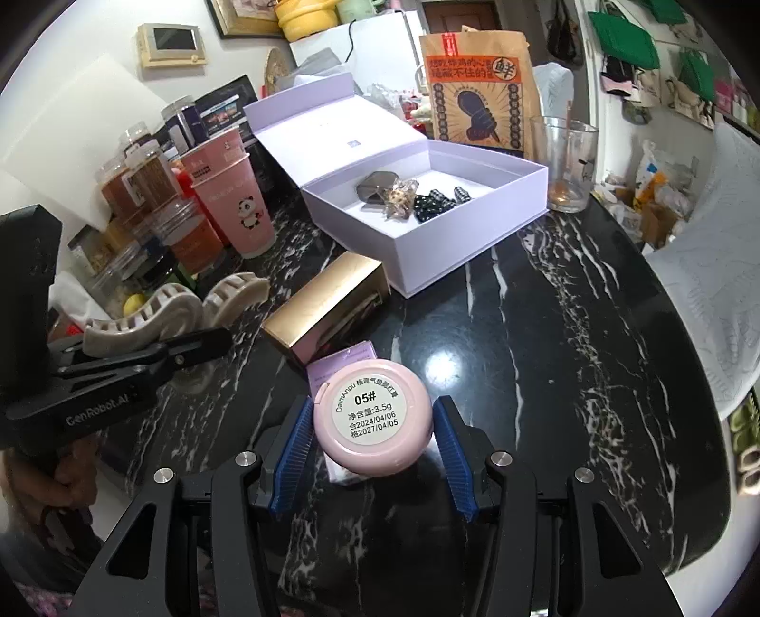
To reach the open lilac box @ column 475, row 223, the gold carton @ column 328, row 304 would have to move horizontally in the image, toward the right.
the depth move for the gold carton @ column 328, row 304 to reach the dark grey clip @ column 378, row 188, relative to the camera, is farther
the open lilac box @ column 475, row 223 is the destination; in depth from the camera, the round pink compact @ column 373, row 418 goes farther
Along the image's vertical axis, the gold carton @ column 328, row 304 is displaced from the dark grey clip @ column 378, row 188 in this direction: down.
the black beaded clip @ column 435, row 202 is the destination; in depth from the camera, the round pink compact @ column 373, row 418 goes farther
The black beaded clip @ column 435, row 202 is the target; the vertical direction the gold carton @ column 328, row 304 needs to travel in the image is up.
